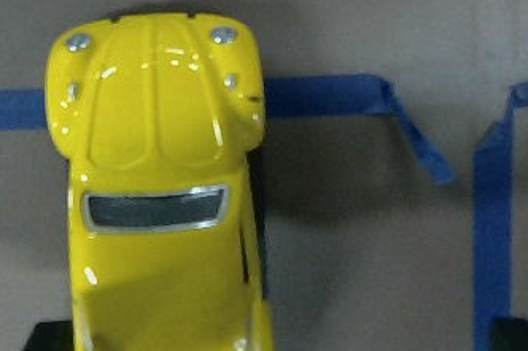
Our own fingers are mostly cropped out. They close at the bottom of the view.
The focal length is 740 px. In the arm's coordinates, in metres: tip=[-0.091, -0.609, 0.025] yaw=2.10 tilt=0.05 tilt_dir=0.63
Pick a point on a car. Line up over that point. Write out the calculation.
Car: pixel (155, 107)
Where the gripper would land: (276, 281)
Offset right in the image ~ -0.028 m
Offset up in the image ~ 0.050 m
Image right, in the arm's axes = (cos(yaw), sin(yaw)) = (cos(2.10), sin(2.10)) = (-0.505, 0.863)
Image up, in the arm's axes = (-sin(yaw), cos(yaw)) = (-0.863, -0.505)
Move = offset right * image right + offset up * image up = -0.028 * (-0.505, 0.863) + 0.050 * (-0.863, -0.505) = (-0.029, -0.049) m
New position = tip + move = (-0.091, -0.609) + (-0.029, -0.049) = (-0.120, -0.658) m
Length of the move = sqrt((-0.029)**2 + (-0.049)**2) = 0.057 m
Lined up to begin with (within 0.02 m)? 0.057 >= 0.02, so no
